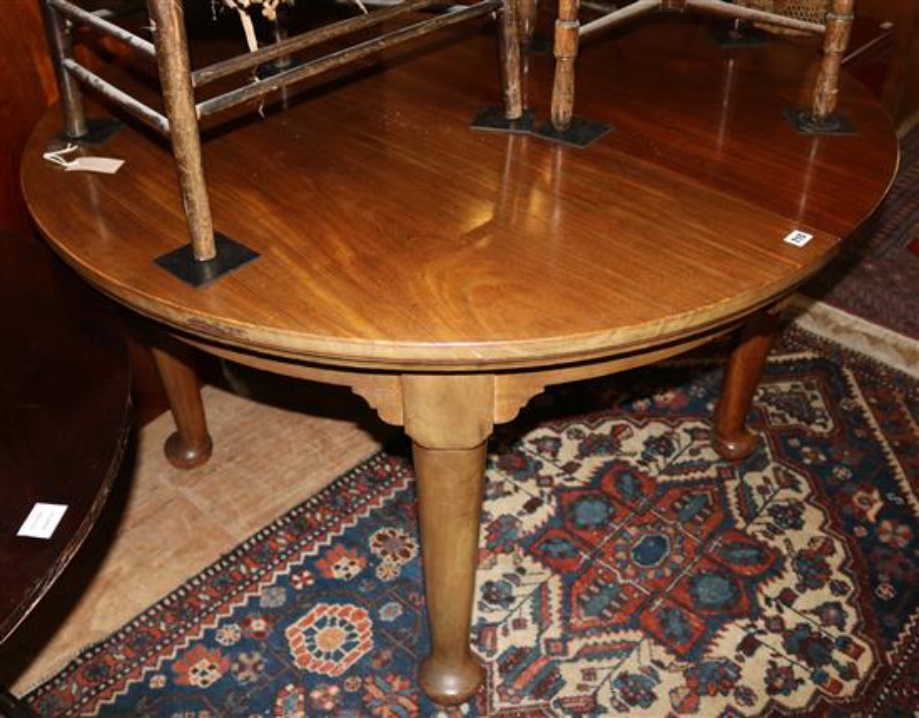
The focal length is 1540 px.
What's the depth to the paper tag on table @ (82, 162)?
That's 7.7 feet.
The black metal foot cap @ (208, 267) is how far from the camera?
Depth: 7.0 feet.
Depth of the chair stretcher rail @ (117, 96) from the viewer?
Roughly 7.1 feet from the viewpoint.
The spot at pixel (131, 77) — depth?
Close to 8.6 feet.
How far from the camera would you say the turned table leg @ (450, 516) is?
Around 7.6 feet.
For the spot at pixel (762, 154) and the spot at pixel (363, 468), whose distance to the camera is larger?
It would be the spot at pixel (363, 468).
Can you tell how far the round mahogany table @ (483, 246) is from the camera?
That's 7.1 feet.
